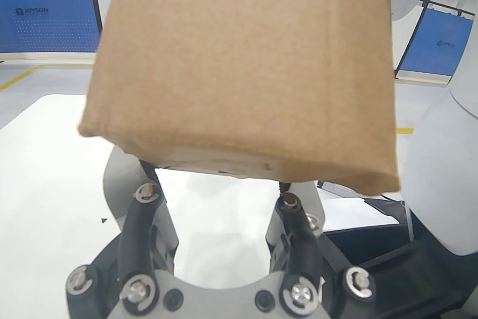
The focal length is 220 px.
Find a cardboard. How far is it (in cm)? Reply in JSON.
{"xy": [244, 54], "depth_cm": 5.6}
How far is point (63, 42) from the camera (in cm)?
261.4
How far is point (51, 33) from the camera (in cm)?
253.3
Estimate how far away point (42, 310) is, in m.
0.199
